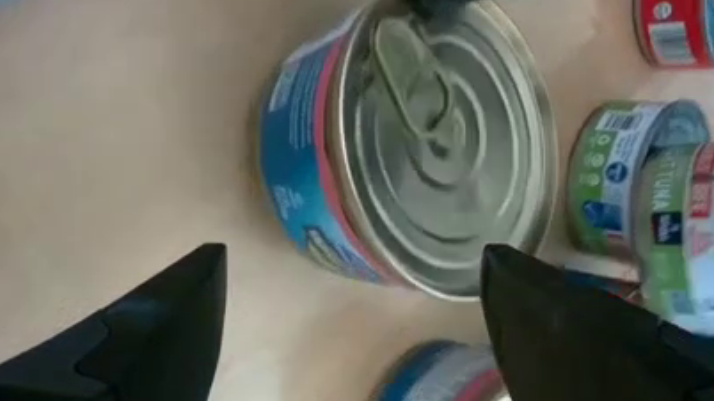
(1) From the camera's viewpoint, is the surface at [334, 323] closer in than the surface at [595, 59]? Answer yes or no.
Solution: yes
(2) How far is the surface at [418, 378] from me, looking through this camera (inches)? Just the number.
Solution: 8.4
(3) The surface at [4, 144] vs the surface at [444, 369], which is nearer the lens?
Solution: surface at [4, 144]
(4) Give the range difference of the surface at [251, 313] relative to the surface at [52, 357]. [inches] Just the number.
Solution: 4.6
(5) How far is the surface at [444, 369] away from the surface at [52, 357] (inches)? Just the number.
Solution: 6.7
